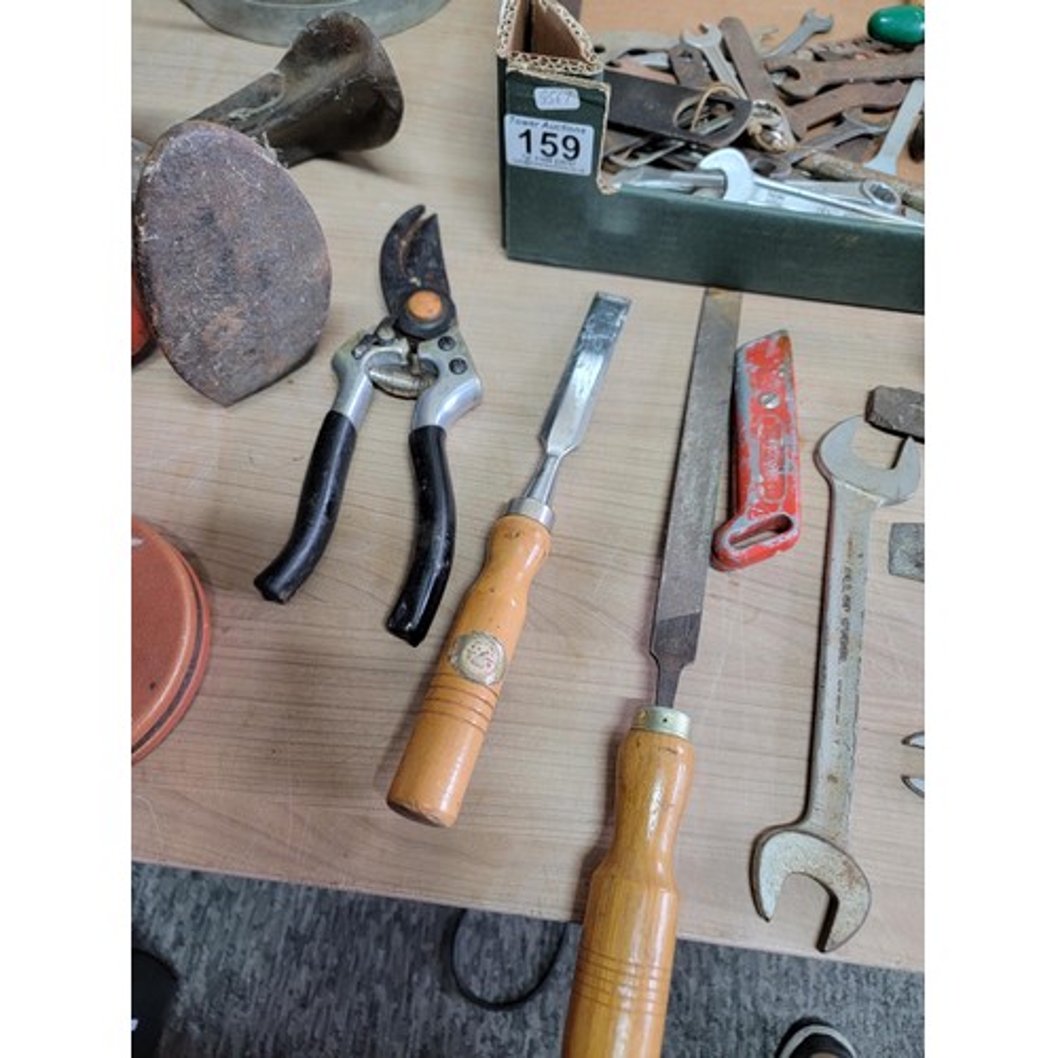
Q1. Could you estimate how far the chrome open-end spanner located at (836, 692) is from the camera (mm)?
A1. It's 625 millimeters away.

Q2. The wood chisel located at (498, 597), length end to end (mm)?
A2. Looks like 258 millimeters.

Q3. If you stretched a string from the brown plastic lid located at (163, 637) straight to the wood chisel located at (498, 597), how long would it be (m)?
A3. It comes to 0.156 meters.

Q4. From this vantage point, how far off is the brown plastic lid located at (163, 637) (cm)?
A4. That's 60.3 centimeters.

